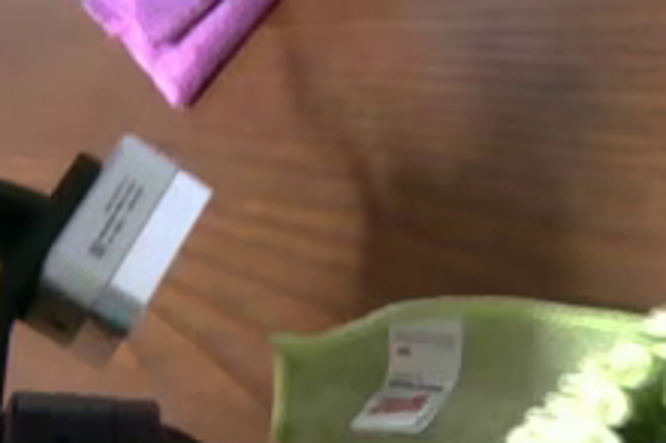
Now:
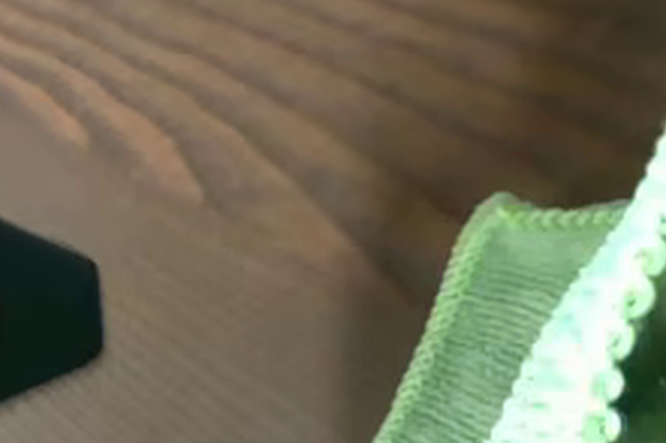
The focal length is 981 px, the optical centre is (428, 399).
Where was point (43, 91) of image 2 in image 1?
hidden
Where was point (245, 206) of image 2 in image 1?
[163, 364]
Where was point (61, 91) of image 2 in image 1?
hidden
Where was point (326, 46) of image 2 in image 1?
[207, 251]
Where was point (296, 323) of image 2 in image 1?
[198, 436]
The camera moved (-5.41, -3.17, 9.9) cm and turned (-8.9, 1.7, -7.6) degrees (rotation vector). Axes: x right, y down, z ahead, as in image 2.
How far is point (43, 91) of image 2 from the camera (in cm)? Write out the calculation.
Same point in image 1: hidden, so can't triangulate
Estimated depth: about 31.2 cm
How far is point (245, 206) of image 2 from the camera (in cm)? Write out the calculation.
Same point in image 1: (163, 364)
Lens distortion: small
Corrected for the turn = (163, 364) rotated by (8.9, -1.7, 7.6) degrees = (143, 171)
Shift in x = 143 - 245 = -102 px
Pixels from centre = 143 - 428 = -285 px
Depth = (focal length * move right - pixels from centre * move ahead) / shift = (981 * (-5.41) - (-285) * 9.9) / (-102) = (-5307.21 - (-2821.5)) / (-102) = -2485.71 / (-102) = 24.4 cm
